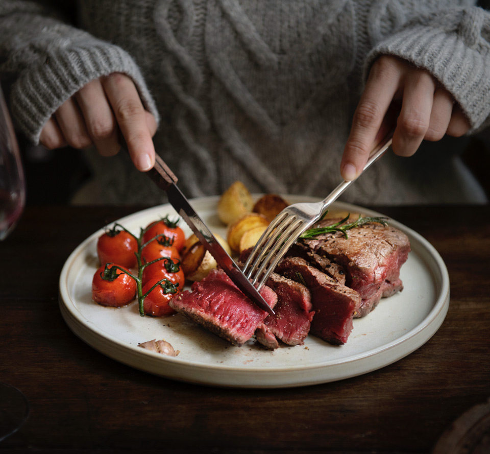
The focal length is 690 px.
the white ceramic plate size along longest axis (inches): 10
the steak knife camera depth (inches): 19
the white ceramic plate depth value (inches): 17
